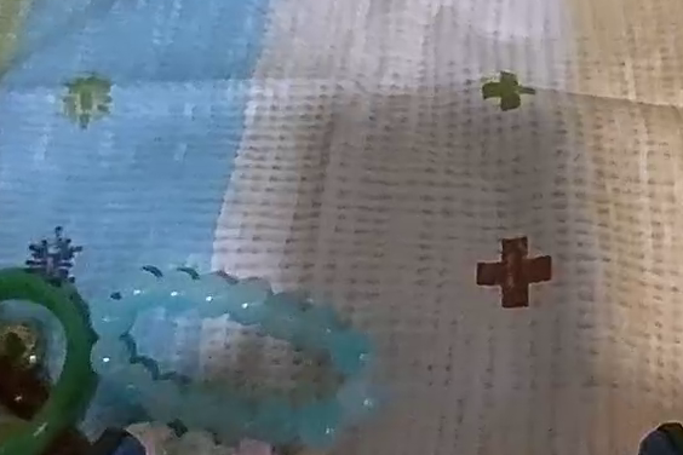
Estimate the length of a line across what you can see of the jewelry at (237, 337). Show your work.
True size ≈ 4.2 cm
Edges: (220, 435), (248, 279)
Size in the image = √((248 - 220)² + (435 - 279)²) = 158 px
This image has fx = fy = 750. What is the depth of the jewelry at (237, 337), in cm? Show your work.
Depth = focal length × true size / size in the image = 750 × 4.2 / 158 = 19.9 cm
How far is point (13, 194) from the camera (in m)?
0.22
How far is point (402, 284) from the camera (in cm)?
19.4
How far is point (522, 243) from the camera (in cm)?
19.6
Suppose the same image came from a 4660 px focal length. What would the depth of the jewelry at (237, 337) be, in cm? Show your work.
Depth = focal length × true size / size in the image = 4660 × 4.2 / 158 = 123.9 cm
